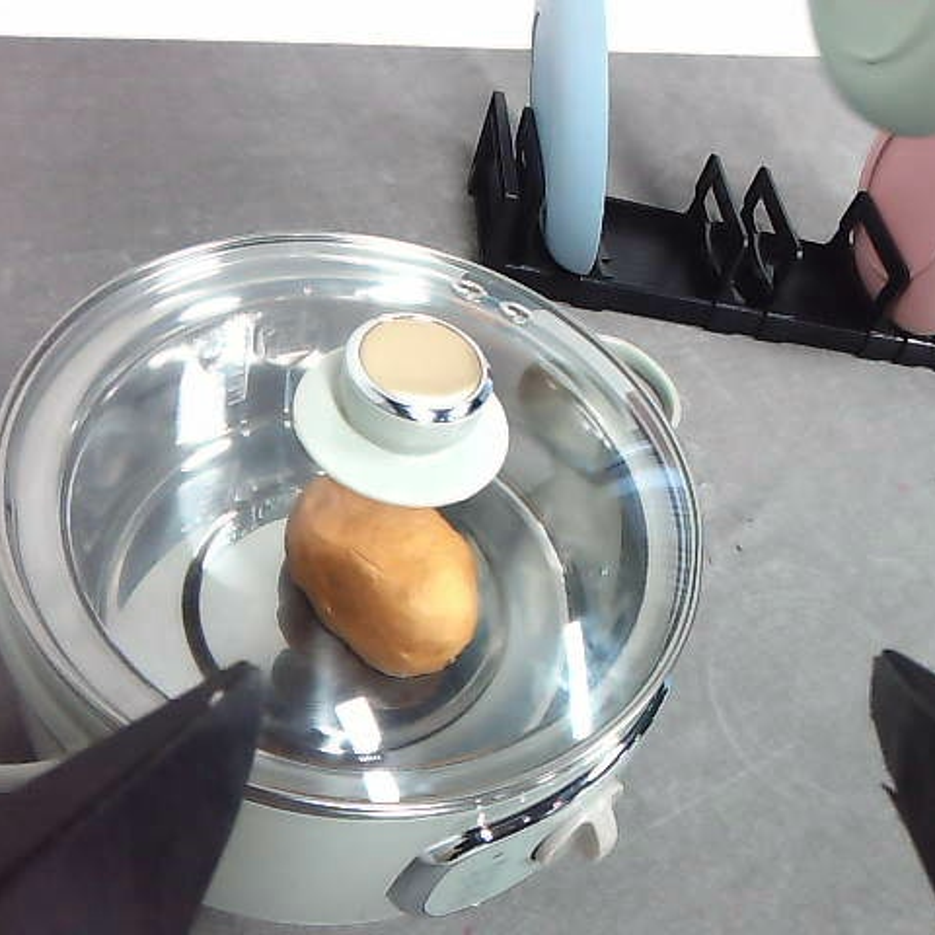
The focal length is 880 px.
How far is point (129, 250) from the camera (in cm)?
53.0
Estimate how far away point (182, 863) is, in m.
0.101
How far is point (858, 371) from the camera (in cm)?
70.6
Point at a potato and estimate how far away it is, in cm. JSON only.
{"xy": [384, 573], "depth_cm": 33.4}
